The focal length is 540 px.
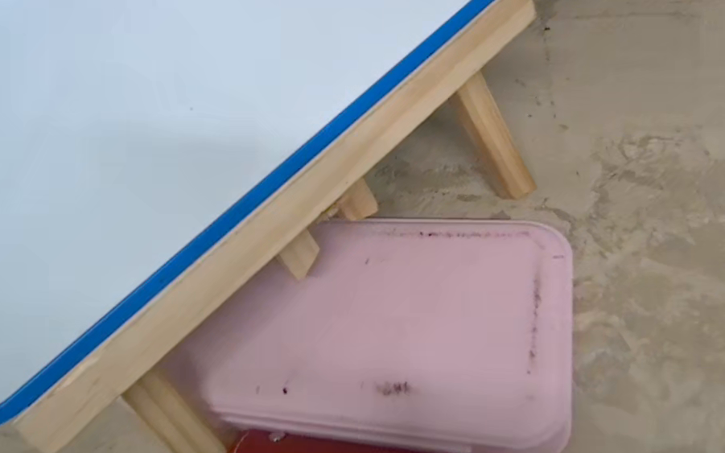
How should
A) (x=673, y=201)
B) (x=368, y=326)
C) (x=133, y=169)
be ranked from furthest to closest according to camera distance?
(x=673, y=201) > (x=368, y=326) > (x=133, y=169)

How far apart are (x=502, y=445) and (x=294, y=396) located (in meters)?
0.08

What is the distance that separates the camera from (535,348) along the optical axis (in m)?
0.19

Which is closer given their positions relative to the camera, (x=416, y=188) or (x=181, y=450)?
(x=181, y=450)

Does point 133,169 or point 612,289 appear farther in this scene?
point 612,289

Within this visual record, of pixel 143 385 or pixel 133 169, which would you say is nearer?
pixel 133 169

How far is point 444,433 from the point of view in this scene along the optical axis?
0.18m

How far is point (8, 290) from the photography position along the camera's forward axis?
0.536 feet

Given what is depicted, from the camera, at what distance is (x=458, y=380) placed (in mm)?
188

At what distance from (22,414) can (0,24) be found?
100 mm

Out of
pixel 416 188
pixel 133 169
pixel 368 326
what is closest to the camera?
pixel 133 169

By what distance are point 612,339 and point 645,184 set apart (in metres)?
0.08

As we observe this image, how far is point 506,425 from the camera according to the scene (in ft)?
0.57

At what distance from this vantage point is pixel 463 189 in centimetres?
27.8

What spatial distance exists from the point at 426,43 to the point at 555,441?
0.14 meters

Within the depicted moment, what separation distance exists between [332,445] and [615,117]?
207 mm

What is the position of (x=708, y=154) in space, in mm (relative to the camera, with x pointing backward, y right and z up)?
(-243, 165, 32)

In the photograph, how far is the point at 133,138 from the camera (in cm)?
17.0

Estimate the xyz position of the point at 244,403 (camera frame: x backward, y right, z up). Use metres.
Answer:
(-0.208, -0.044, -0.063)

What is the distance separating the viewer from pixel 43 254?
0.543 feet

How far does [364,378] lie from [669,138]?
186 mm

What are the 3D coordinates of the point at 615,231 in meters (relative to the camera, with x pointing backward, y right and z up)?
(-0.235, 0.116, -0.002)

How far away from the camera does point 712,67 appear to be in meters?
0.27
